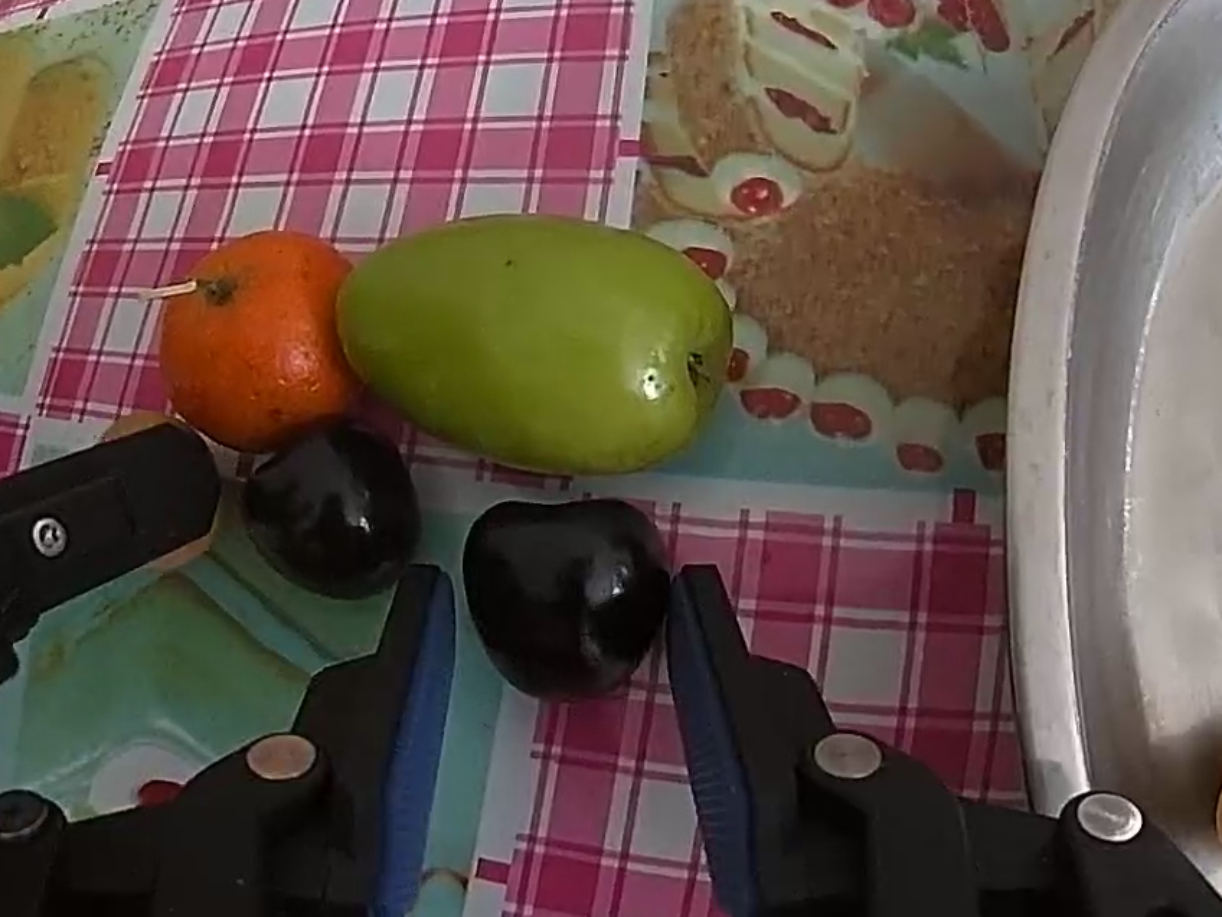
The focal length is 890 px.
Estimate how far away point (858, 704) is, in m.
0.115
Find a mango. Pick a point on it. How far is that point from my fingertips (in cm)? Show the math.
Where the fingertips would meet: at (558, 609), depth ≈ 12.9 cm
Mango: at (535, 340), depth ≈ 11.2 cm
Forward = object depth − fingertip depth = 11.2 − 12.9 = -1.7 cm
Right of the fingertips ≈ -0.3 cm
Down from the fingertips ≈ -4.0 cm
Total distance = √(forward² + right² + down²) = √((-1.7)² + (-0.3)² + (-4.0)²) = 4.4 cm
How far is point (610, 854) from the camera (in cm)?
11.6
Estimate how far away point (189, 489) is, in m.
0.127
